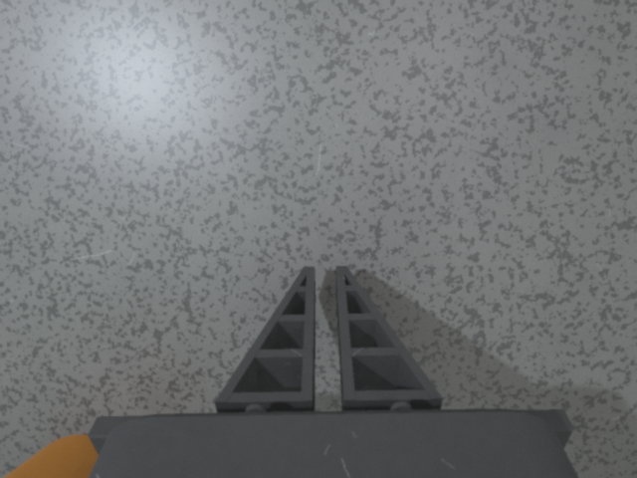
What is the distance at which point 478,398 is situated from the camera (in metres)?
0.17

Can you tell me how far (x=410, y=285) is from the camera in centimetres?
16.6

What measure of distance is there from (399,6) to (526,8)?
44 millimetres

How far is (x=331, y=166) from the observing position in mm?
160

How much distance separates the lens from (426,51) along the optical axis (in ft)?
0.49

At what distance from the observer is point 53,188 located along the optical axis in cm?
16.7

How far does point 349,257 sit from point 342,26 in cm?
8.6

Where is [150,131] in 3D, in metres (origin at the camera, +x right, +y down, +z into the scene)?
(-0.065, -0.041, 0.161)

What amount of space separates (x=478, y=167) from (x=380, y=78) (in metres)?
0.05

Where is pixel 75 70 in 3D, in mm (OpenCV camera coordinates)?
(-93, -64, 158)

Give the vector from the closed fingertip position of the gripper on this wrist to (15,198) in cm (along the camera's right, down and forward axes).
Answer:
(-12.6, -3.2, 1.1)

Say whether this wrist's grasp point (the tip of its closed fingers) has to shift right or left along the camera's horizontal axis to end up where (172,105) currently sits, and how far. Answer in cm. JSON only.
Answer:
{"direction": "left", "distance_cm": 5.8}

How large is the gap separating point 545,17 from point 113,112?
16.2 centimetres

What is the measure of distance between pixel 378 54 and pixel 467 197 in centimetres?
6.3

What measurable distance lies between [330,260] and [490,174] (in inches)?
2.72

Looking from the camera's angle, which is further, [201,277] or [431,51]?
[201,277]

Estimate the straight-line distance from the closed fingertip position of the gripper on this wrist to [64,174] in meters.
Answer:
0.11

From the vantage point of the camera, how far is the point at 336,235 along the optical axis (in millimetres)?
164

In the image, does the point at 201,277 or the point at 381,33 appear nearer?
the point at 381,33

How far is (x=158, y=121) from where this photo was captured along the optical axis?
16.0 cm

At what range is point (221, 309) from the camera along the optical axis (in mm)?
172

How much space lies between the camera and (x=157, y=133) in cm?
16.1

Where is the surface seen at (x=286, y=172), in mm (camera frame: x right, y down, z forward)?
(-13, -26, 161)
